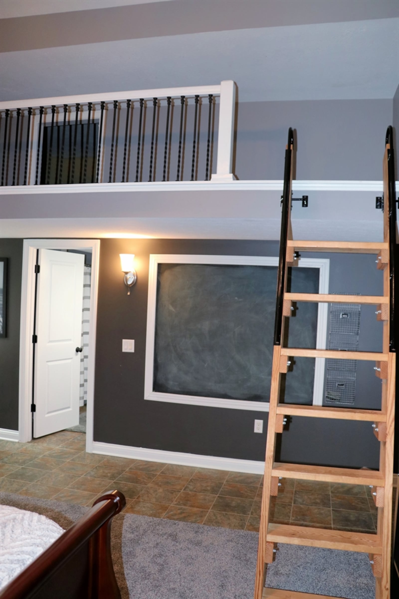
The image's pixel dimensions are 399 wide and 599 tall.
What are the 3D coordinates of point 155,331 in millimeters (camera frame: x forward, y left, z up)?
(4719, 443, -324)

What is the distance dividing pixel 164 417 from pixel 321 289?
200 cm

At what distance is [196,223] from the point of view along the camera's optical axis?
3.62 metres

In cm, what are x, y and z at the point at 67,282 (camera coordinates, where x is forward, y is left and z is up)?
(564, 160, 20)

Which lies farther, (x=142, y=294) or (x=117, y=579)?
(x=142, y=294)

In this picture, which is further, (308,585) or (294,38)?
(294,38)

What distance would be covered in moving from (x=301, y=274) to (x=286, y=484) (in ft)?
6.37

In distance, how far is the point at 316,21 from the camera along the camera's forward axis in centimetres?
354

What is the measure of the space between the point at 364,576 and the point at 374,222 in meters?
2.26

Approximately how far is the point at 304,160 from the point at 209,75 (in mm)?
1238

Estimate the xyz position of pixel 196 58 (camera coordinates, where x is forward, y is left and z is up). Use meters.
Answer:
(4.14, 0.03, 2.15)

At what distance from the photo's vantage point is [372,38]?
3639 millimetres

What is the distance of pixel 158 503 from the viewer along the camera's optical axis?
373cm

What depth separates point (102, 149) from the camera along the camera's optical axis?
5078 millimetres

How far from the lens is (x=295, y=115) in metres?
4.73

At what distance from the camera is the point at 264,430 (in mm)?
4430

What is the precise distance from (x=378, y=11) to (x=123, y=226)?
99.5 inches

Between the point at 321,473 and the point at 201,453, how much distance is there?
2.41 metres

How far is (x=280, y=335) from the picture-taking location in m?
2.47

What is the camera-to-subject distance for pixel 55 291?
542 centimetres

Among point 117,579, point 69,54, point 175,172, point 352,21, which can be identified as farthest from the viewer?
point 175,172

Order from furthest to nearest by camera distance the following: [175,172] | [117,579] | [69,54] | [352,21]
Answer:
[175,172], [69,54], [352,21], [117,579]
